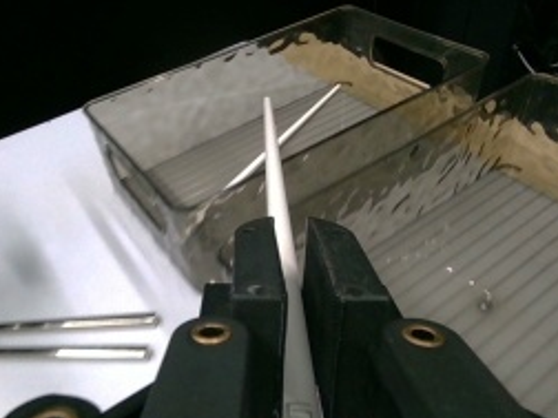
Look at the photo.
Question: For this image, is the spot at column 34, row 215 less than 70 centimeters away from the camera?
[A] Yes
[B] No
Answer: [A]

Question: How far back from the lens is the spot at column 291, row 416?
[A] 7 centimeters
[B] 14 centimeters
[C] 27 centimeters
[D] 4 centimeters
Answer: [A]

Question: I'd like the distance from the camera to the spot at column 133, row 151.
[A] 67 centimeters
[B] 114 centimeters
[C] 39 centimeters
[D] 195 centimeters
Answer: [C]

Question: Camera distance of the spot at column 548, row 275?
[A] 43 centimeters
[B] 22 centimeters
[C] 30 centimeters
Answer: [C]

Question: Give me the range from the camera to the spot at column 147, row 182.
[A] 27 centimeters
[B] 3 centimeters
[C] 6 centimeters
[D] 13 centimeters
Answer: [A]

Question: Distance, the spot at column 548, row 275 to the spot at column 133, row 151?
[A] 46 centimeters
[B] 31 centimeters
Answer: [B]

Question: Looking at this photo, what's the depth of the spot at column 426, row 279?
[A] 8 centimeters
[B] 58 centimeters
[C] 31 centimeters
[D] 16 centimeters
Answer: [C]

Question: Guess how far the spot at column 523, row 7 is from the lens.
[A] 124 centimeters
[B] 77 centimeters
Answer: [A]

